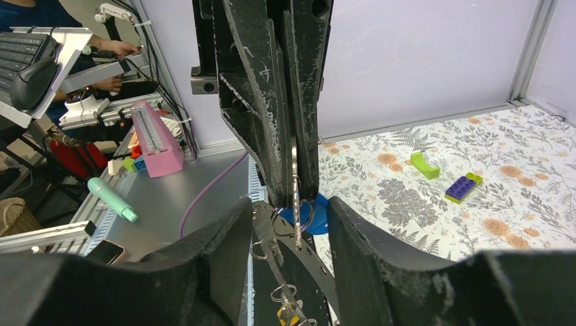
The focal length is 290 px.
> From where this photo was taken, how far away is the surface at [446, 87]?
I'd say 89 cm.
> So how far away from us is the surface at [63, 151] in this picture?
Around 220 cm.
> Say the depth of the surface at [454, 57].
Estimated at 84 cm.
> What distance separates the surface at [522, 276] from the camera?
Looks like 3 cm.
